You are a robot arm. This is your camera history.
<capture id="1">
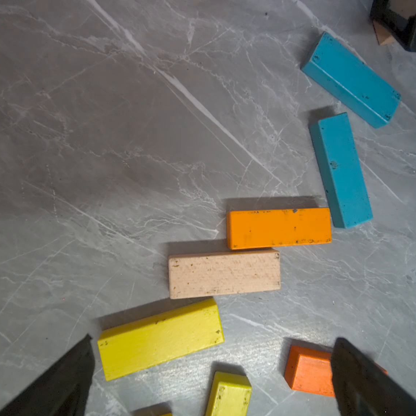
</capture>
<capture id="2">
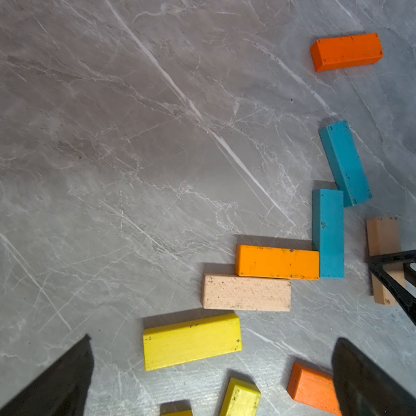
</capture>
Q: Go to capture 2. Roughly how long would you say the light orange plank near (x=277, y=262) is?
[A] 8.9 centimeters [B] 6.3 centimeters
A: A
